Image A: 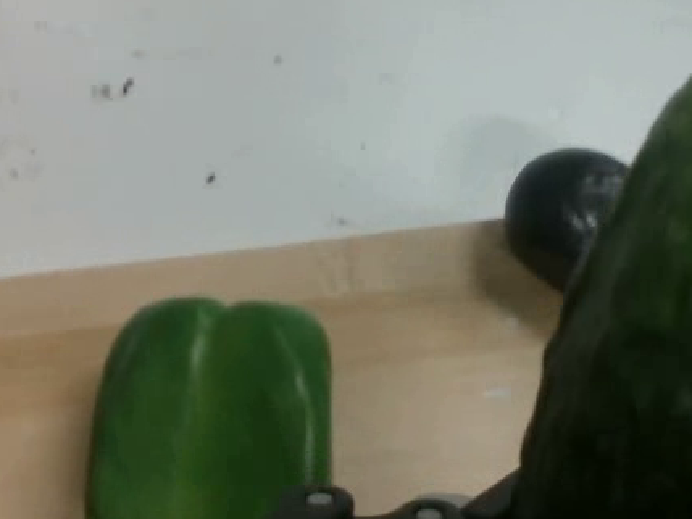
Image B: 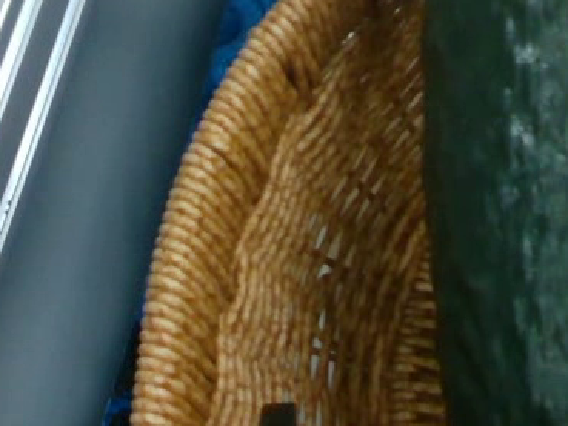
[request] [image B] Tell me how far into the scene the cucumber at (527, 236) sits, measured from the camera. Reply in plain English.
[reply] 0.165 m from the camera.
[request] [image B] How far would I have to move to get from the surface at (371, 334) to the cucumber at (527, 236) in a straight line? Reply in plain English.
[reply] Somewhere around 0.079 m.
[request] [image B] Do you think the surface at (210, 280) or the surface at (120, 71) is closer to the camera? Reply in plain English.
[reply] The surface at (210, 280) is the nearer one.
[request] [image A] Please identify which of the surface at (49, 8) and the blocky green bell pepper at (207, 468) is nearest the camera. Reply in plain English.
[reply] Going with the blocky green bell pepper at (207, 468).
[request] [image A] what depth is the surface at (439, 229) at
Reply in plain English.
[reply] The depth is 0.322 m.
